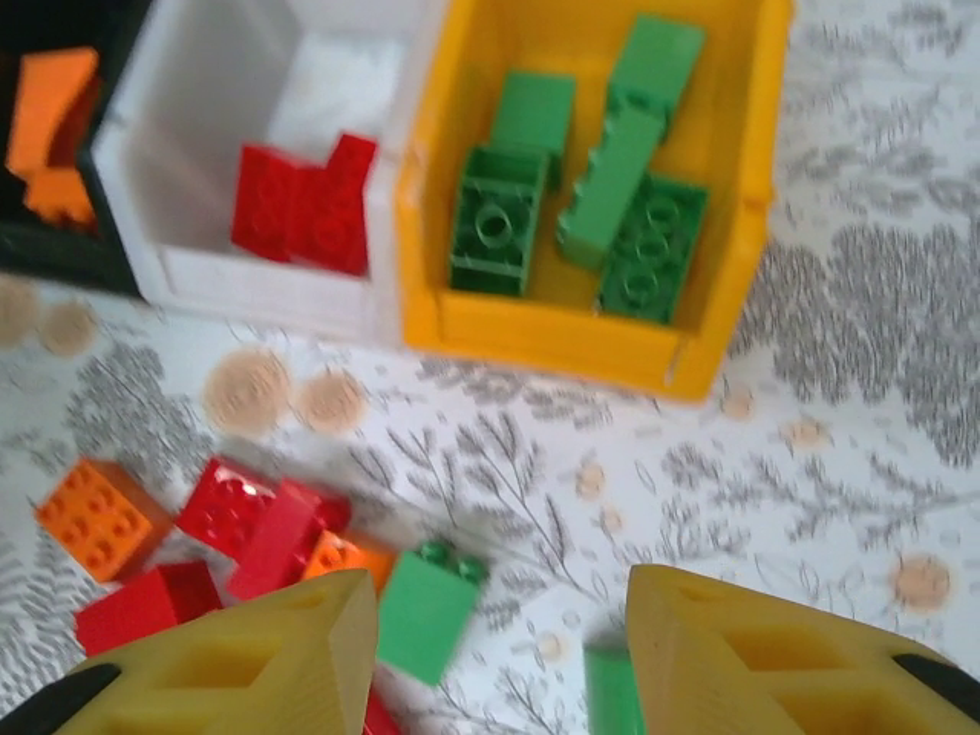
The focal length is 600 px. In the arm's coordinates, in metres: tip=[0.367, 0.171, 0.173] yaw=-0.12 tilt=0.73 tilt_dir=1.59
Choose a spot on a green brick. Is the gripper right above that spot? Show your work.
Green brick: at (426, 605)
Where the gripper would land: (548, 562)
Error right in the image ≈ -0.043 m
Error up in the image ≈ -0.013 m
Image right, in the arm's axes = (cos(yaw), sin(yaw)) = (cos(-0.12), sin(-0.12)) = (0.993, -0.120)
Image up, in the arm's axes = (-sin(yaw), cos(yaw)) = (0.120, 0.993)
Move = error right × image right + error up × image up = -0.043 × (0.993, -0.120) + (-0.013) × (0.120, 0.993) = (-0.044, -0.008) m
New position = tip + move = (0.367, 0.171) + (-0.044, -0.008) = (0.323, 0.163) m
Distance to move = √((-0.044)² + (-0.008)²) = 0.045 m
Lined up (within 0.02 m)? 0.045 ≥ 0.02, so no
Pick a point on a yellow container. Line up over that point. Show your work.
Yellow container: at (582, 345)
Where the gripper would land: (548, 562)
Error right in the image ≈ 0.018 m
Error up in the image ≈ 0.078 m
Image right, in the arm's axes = (cos(yaw), sin(yaw)) = (cos(-0.12), sin(-0.12)) = (0.993, -0.120)
Image up, in the arm's axes = (-sin(yaw), cos(yaw)) = (0.120, 0.993)
Move = error right × image right + error up × image up = 0.018 × (0.993, -0.120) + 0.078 × (0.120, 0.993) = (0.027, 0.075) m
New position = tip + move = (0.367, 0.171) + (0.027, 0.075) = (0.394, 0.246) m
Distance to move = √(0.027² + 0.075²) = 0.080 m
Already lined up (within 0.02 m)? 0.080 ≥ 0.02, so no
